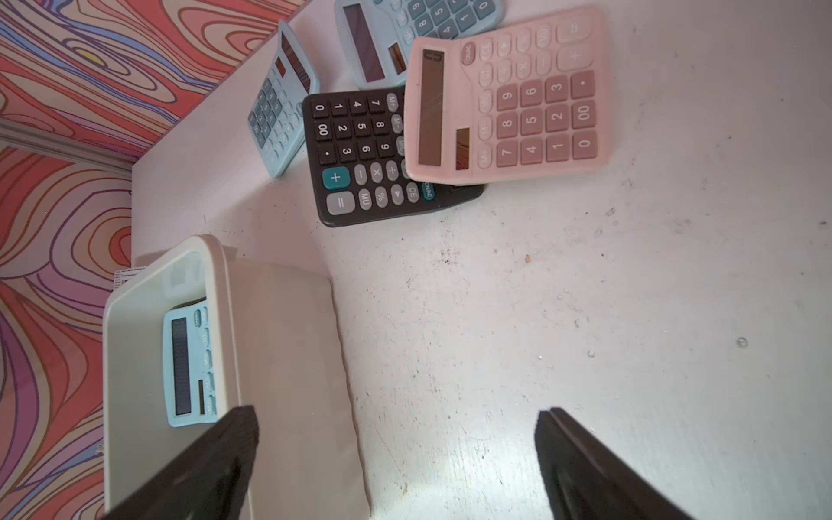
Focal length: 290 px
Starting above the light blue calculator @ x=186, y=338, does the gripper need to move left in the image to reach the black calculator @ x=365, y=188?
Answer: no
Suppose the black calculator @ x=365, y=188 leans over sideways onto the light blue calculator @ x=186, y=338. Which side of the black calculator @ x=365, y=188 should be propped, left or right, camera's view?
Answer: left
Taking image rows numbered from the bottom, is the row of the black calculator @ x=365, y=188 minus the row of the light blue calculator @ x=186, y=338 negative or positive?
Answer: positive
